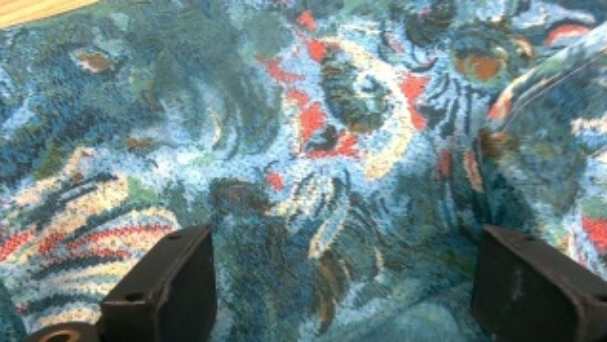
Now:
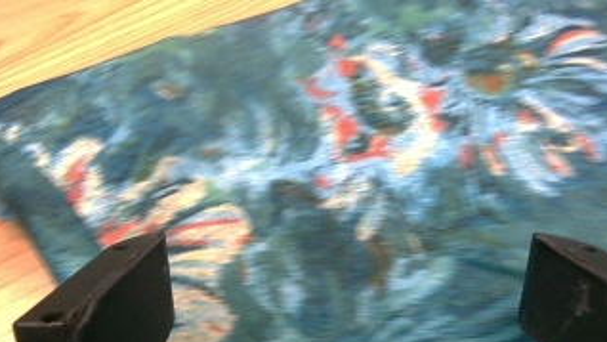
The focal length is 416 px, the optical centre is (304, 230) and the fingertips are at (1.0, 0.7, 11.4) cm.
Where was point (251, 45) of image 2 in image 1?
[203, 13]
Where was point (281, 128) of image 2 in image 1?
[232, 115]
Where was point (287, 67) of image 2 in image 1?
[246, 43]
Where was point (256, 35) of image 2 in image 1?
[211, 2]
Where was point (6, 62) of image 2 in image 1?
out of view
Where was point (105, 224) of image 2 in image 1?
out of view
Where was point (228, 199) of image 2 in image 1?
[156, 201]
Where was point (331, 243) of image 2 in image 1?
[276, 260]
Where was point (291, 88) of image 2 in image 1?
[249, 67]
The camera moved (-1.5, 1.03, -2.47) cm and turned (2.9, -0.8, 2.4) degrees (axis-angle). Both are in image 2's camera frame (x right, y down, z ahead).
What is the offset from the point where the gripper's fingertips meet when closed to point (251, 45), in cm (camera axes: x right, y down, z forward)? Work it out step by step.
Match in image 1: (203, 13)
Lens distortion: small
Without the rotation = (203, 13) rotated by (-2.9, 0.8, -2.4) degrees = (203, 44)
Parallax in x = 203 − 251 = -48 px
Pixels from centre = 203 − 304 = -101 px
Depth = (focal length × move right − pixels from centre × move ahead) ÷ parallax = (416 × (-1.5) − (-101) × (-2.47)) ÷ (-48) = (-624 − 249.47) ÷ (-48) = -873.47 ÷ (-48) = 18.2 cm
Right of the camera = (x − centre x) × depth ÷ focal length = (251 − 304) × 18.2 ÷ 416 = -2.3 cm
Down from the camera = (y − centre y) × depth ÷ focal length = (45 − 230) × 18.2 ÷ 416 = -8.1 cm
Offset = (right, down, depth) − fingertips = (-2.3, -8.1, 18.2) − (1.0, 0.7, 11.4) = (-3.3, -8.8, 6.8) cm
Would the fingertips close on that exact spot? no
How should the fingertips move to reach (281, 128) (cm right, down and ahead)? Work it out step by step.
Match in image 1: (232, 115)
Lens distortion: small
Without the rotation = (232, 115) rotated by (-2.9, 0.8, -2.4) degrees = (235, 141)
Parallax in x = 235 − 281 = -46 px
Pixels from centre = 235 − 304 = -69 px
Depth = (focal length × move right − pixels from centre × move ahead) ÷ parallax = (416 × (-1.5) − (-69) × (-2.47)) ÷ (-46) = (-624 − 170.43) ÷ (-46) = -794.43 ÷ (-46) = 17.3 cm
Right of the camera = (x − centre x) × depth ÷ focal length = (281 − 304) × 17.3 ÷ 416 = -1.0 cm
Down from the camera = (y − centre y) × depth ÷ focal length = (128 − 230) × 17.3 ÷ 416 = -4.2 cm
Offset = (right, down, depth) − fingertips = (-1.0, -4.2, 17.3) − (1.0, 0.7, 11.4) = (-2.0, -4.9, 5.9) cm
Would the fingertips close on that exact spot? no
